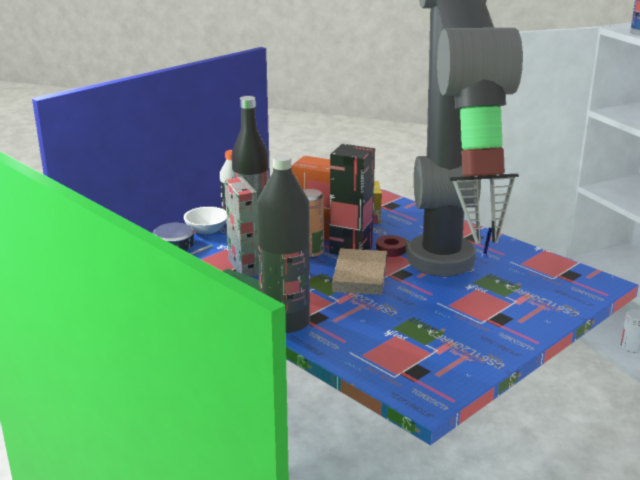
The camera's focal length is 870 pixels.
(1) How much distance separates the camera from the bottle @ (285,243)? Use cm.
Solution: 145cm.
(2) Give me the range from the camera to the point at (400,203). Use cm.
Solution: 203cm.
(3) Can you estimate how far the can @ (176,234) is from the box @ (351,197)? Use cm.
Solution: 37cm.
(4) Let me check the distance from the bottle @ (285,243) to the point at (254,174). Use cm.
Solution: 38cm.
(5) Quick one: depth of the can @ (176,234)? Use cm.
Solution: 180cm.
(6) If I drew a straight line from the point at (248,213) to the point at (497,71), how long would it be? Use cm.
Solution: 56cm.
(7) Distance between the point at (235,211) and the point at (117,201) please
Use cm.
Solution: 54cm.
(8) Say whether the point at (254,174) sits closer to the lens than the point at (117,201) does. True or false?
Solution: True.
